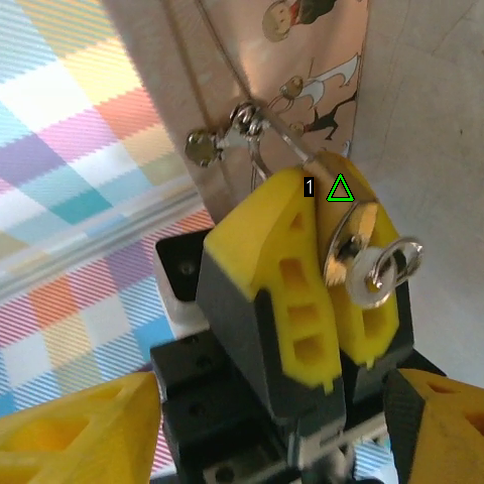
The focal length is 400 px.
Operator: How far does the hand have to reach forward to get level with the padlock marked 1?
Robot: ~1.3 inches
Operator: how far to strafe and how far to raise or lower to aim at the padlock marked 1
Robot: 0.7 inches to the right; 1.6 inches up
